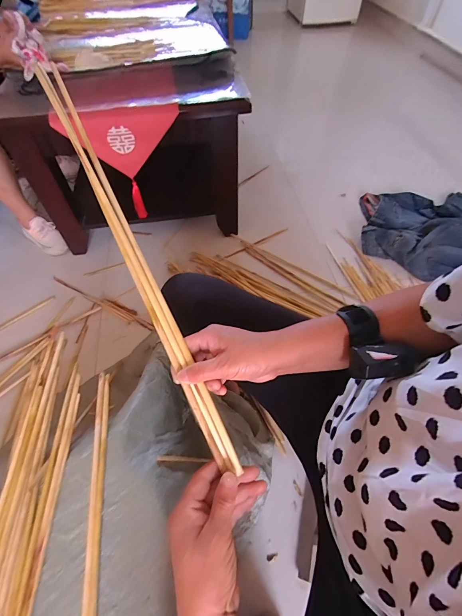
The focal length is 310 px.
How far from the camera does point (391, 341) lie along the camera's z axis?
1.119 feet

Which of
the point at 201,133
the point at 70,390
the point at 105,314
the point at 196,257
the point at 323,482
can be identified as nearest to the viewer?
the point at 323,482

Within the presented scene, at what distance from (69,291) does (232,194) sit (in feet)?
2.162

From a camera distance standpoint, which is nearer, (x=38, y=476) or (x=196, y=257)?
(x=38, y=476)

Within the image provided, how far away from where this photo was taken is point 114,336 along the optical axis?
3.105 feet

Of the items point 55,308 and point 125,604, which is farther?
point 55,308

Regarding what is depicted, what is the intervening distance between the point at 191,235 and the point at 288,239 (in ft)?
1.201

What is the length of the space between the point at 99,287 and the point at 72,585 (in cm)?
80.6

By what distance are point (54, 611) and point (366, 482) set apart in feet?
1.429

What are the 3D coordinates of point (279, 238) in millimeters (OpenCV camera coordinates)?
(183, -265, 1187)

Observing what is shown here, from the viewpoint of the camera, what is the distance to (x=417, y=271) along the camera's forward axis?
106.9cm

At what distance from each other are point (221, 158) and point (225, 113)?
5.90 inches

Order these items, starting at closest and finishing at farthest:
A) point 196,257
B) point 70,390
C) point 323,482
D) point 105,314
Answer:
1. point 323,482
2. point 70,390
3. point 105,314
4. point 196,257

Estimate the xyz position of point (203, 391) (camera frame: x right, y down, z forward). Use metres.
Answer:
(-0.030, 0.091, 0.339)

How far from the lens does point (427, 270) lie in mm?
1059

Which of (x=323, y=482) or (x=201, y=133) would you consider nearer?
(x=323, y=482)

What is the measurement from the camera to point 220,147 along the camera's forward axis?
950 mm

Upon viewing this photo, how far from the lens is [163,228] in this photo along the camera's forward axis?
1246 millimetres

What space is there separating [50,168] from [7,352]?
0.550 meters

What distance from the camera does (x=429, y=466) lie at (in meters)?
0.252

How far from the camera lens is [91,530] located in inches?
17.40

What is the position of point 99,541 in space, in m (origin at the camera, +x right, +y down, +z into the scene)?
(-0.185, 0.331, 0.440)

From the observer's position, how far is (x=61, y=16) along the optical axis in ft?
4.383
